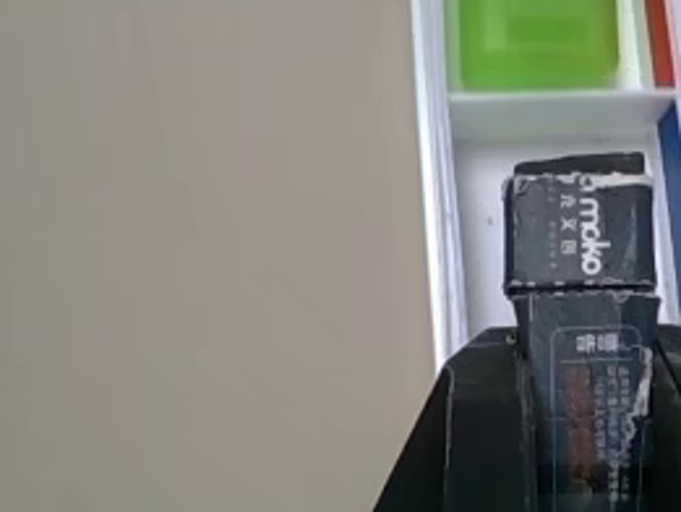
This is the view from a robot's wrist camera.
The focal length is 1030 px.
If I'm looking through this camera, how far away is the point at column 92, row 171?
16.9 cm
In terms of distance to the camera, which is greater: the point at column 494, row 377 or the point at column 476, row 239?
The point at column 476, row 239
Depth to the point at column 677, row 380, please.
10.3 cm
